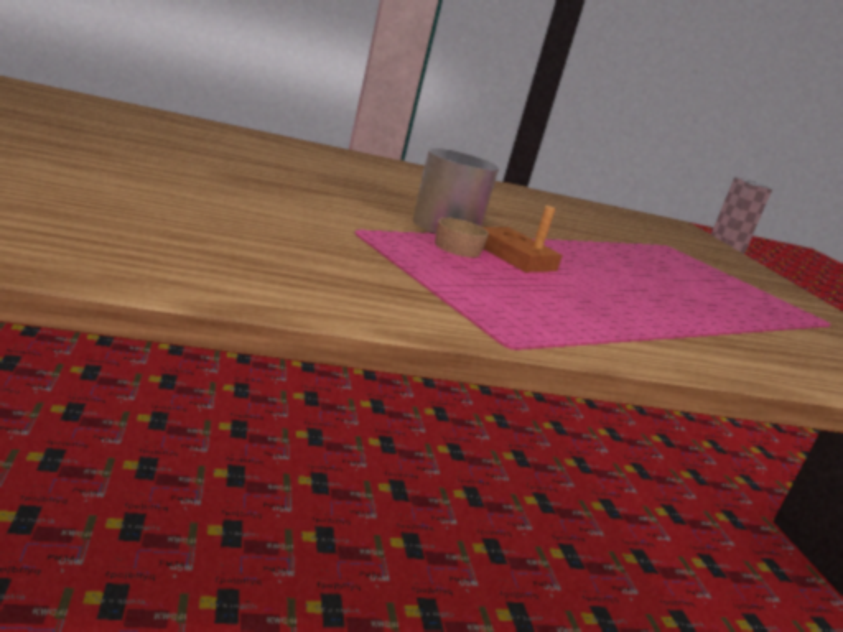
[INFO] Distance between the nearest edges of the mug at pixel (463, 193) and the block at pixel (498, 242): 0.011 meters
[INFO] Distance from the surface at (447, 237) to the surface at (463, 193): 0.070 meters
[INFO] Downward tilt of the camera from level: 22 degrees
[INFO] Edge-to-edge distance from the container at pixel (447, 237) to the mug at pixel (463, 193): 0.009 meters
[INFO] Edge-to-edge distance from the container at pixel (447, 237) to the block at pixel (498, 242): 0.009 meters
